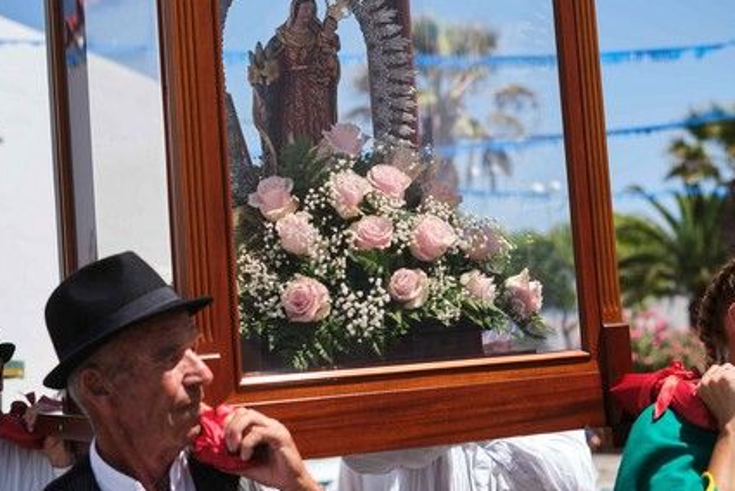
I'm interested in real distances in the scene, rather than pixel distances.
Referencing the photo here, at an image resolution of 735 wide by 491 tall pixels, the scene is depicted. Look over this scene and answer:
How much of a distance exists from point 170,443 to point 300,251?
0.74 meters

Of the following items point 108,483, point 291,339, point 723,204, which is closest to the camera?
point 108,483

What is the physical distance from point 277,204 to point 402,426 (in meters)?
0.58

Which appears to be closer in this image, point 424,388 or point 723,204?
point 424,388

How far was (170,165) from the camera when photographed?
306 cm

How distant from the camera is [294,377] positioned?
3.11 meters

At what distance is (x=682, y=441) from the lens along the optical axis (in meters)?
2.84

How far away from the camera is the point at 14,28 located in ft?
52.3

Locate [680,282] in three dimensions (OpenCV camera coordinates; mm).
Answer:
(6426, 762, 28877)

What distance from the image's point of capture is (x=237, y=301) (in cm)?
308

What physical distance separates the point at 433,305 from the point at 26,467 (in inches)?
52.7

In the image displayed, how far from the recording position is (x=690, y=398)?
288cm

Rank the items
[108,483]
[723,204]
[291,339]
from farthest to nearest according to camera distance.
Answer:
[723,204] > [291,339] > [108,483]

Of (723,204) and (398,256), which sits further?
(723,204)

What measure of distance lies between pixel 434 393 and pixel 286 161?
25.8 inches

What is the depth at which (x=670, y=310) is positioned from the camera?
97.2 ft

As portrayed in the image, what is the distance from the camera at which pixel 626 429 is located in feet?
11.3

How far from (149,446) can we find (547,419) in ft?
3.69

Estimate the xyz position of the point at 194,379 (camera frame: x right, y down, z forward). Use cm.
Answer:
(-33, 25, 265)

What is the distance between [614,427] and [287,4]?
4.37ft

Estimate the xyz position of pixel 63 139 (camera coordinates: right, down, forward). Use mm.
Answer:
(-832, -291, 3820)

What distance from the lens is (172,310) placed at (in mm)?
2578

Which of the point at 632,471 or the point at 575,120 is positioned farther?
the point at 575,120
